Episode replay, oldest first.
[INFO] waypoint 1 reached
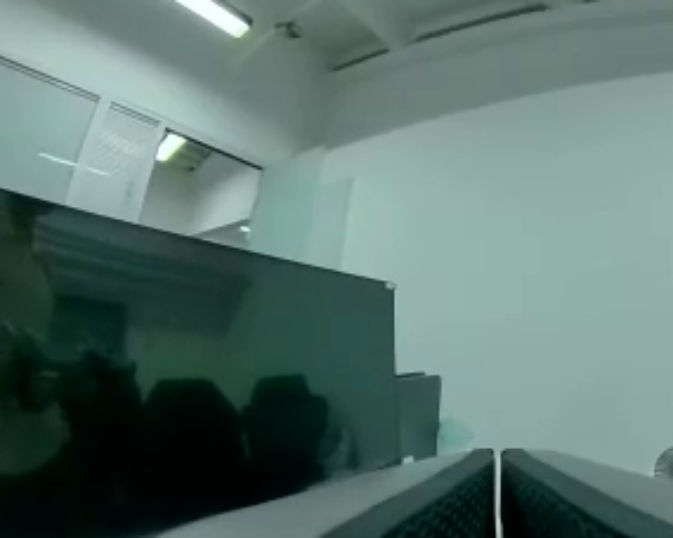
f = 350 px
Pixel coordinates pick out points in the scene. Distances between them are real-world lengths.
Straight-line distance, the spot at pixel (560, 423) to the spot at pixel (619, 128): 4.8 ft.
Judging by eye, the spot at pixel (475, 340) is 5.4 ft from the camera.
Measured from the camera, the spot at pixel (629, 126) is 4.0 ft away.
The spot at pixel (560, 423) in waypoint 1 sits 4.1 ft from the camera.
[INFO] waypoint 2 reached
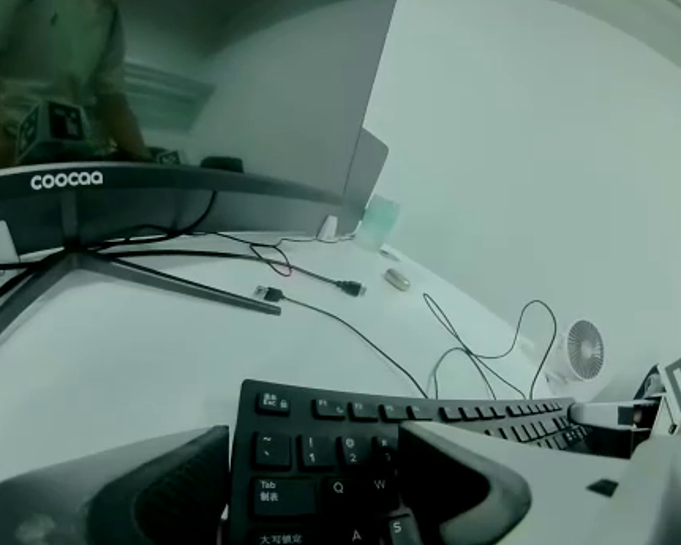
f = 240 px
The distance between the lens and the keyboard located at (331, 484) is 0.3 ft.
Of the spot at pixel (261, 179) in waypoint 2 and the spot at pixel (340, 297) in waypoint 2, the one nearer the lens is the spot at pixel (261, 179) in waypoint 2.
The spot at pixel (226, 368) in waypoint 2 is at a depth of 0.5 ft.
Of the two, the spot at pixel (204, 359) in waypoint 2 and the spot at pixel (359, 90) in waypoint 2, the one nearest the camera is the spot at pixel (204, 359) in waypoint 2.
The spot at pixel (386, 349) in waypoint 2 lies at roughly 0.9 ft from the camera.
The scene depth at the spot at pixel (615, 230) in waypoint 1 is 4.0 ft.
